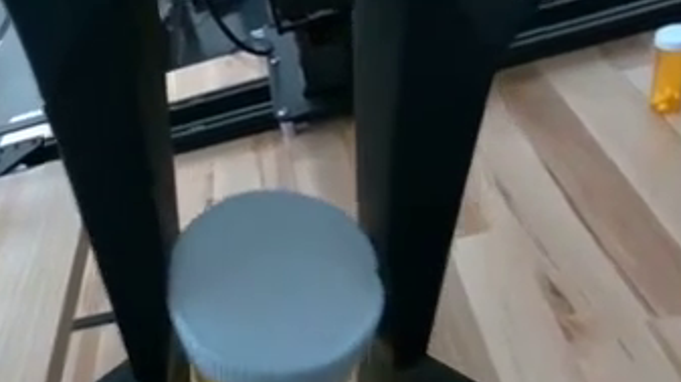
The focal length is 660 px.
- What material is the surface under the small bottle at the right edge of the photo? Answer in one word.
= Wood
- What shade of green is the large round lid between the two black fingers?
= The lid isn't green; it is grey.
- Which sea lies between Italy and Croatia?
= The Adriatic Sea
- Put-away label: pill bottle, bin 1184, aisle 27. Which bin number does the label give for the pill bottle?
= The label gives bin 1184.
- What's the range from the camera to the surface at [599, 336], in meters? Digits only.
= 0.406
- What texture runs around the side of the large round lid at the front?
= The side of the lid has fine ridges.
